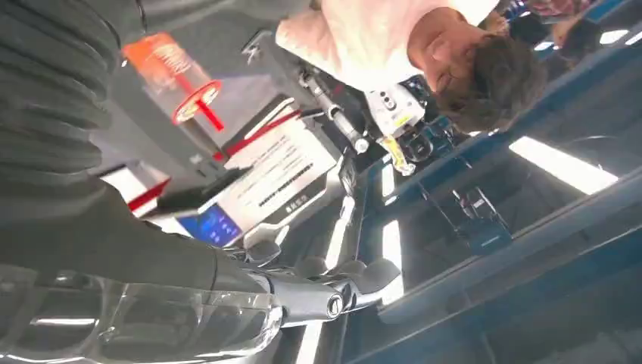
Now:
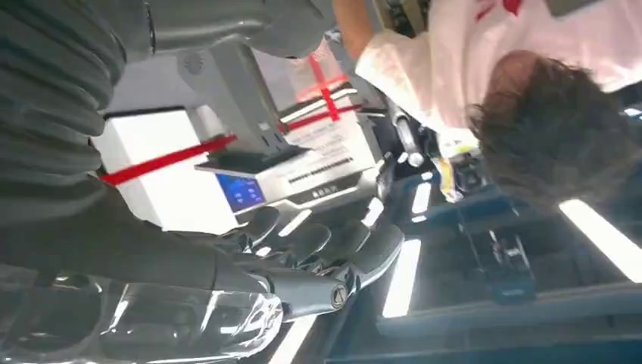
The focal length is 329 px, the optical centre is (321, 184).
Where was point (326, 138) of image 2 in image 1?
[282, 152]
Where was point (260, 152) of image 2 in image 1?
[199, 185]
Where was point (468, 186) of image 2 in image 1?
[418, 155]
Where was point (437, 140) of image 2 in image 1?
[376, 121]
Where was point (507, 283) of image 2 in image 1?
[483, 234]
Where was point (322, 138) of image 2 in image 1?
[277, 153]
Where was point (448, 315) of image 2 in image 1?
[441, 282]
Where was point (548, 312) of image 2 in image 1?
[528, 247]
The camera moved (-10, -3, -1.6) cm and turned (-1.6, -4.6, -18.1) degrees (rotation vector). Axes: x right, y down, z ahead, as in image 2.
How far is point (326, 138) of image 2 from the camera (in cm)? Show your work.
Match in image 1: (282, 152)
Lens distortion: small
With the camera's turn undone = (282, 152) rotated by (1.6, 4.6, 18.1) degrees = (321, 137)
Shift in x = 321 - 326 = -5 px, too small to triangulate
Depth ≈ 564.2 cm
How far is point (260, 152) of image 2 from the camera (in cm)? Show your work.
Match in image 1: (199, 185)
Lens distortion: small
With the camera's turn undone = (199, 185) rotated by (1.6, 4.6, 18.1) degrees = (235, 143)
Shift in x = 235 - 260 = -25 px
Pixels from centre = 235 - 321 = -86 px
Depth = (focal length * move right - pixels from centre * move ahead) / shift = (329 * (-10) - (-86) * (-1.6)) / (-25) = (-3290 - 137.6) / (-25) = -3427.6 / (-25) = 137.1 cm
